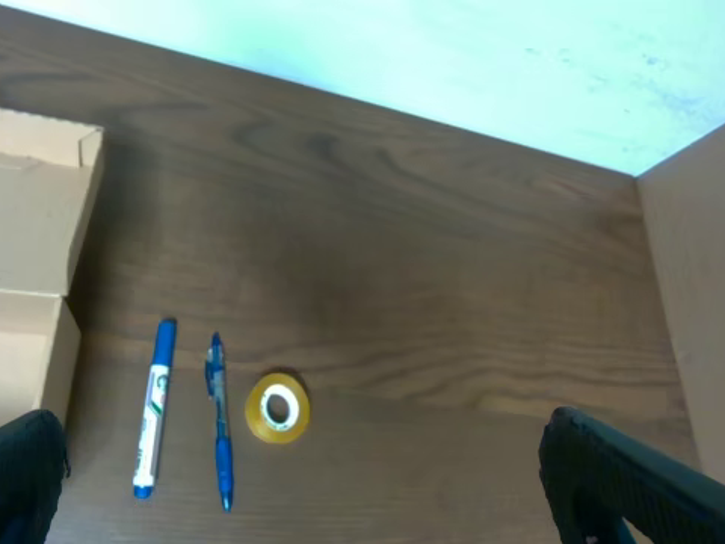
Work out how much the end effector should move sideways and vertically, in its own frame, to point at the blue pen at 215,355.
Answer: left by 7.7 centimetres, then down by 17.9 centimetres
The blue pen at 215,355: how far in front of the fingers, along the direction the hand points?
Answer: ~29.2 centimetres
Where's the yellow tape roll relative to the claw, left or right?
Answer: left
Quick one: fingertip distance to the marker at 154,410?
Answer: ~33.3 centimetres
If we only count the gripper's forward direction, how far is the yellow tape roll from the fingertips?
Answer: ~24.8 centimetres
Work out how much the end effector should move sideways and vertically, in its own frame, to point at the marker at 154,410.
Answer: left by 11.9 centimetres, then down by 19.7 centimetres
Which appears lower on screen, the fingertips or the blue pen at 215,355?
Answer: the fingertips
